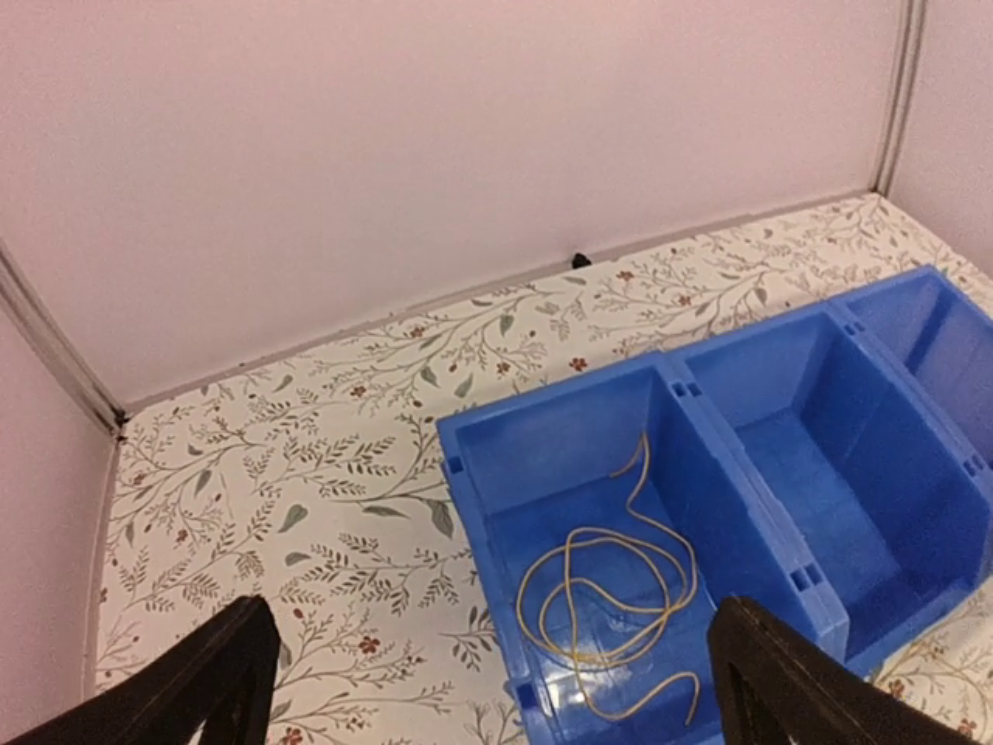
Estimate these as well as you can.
How should I move, left or right, to get my gripper in line with the blue plastic three-compartment bin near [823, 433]?
The answer is right.
Along the line the hand is pointing, how far ahead of the fingertips does the blue plastic three-compartment bin lie?
Roughly 25.4cm ahead of the tips.
